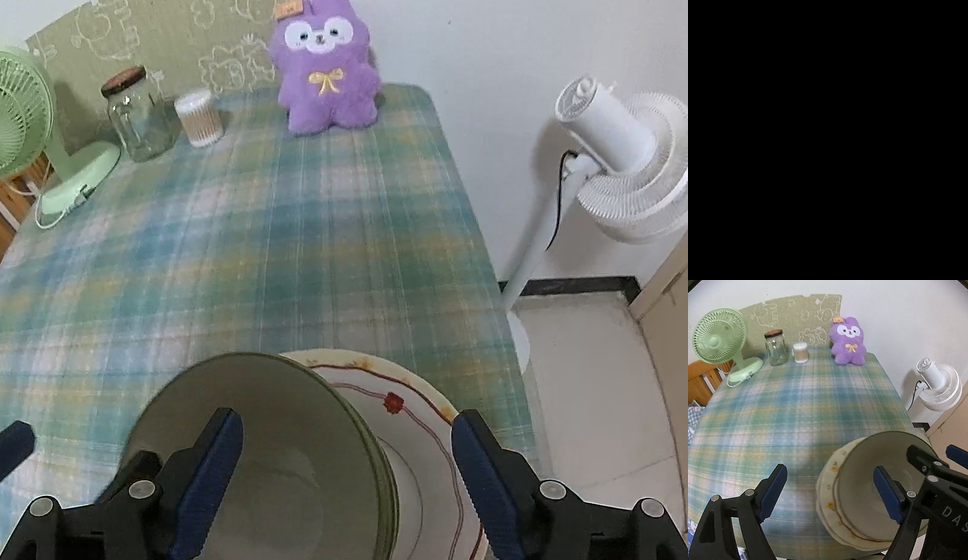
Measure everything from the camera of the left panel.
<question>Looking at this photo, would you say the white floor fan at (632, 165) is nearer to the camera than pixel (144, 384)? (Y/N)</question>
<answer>N.</answer>
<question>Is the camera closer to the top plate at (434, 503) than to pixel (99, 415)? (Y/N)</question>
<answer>Y.</answer>
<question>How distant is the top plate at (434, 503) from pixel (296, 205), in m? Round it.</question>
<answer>I'd say 0.31 m.</answer>
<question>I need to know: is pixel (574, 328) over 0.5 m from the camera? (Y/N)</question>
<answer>Y.</answer>
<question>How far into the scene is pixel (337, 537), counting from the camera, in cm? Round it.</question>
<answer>It's 10 cm away.</answer>
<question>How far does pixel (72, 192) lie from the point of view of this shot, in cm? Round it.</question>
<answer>Looks like 47 cm.</answer>
